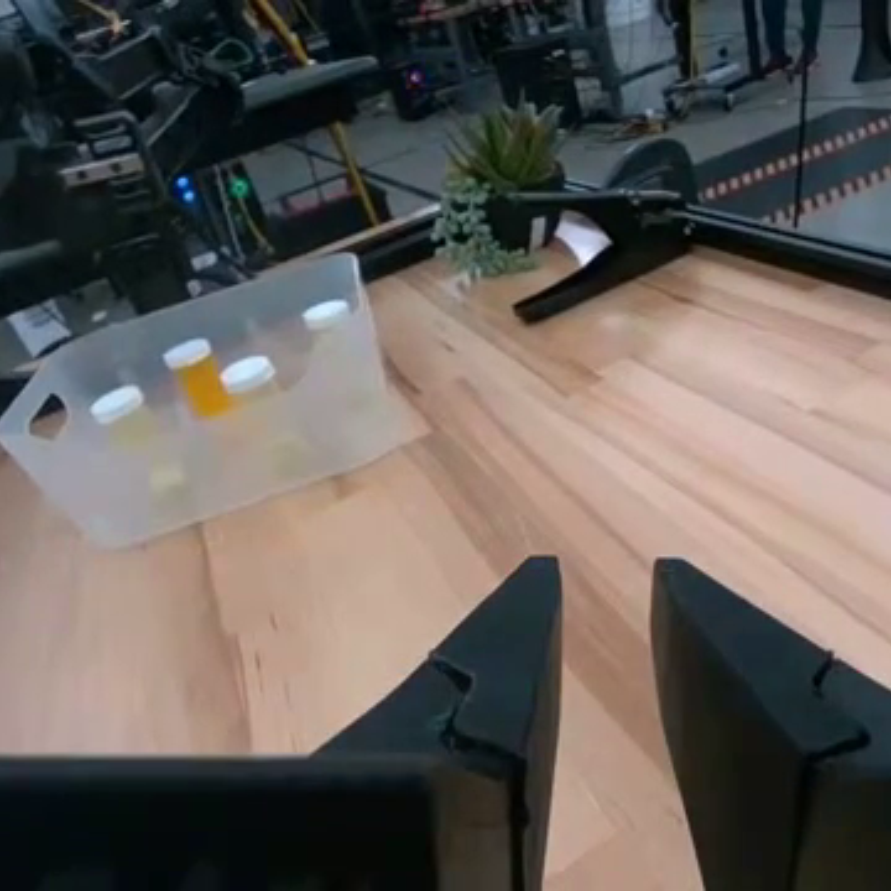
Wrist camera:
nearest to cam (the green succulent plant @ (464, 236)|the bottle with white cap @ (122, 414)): the bottle with white cap
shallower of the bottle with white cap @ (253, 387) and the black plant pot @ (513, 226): the bottle with white cap
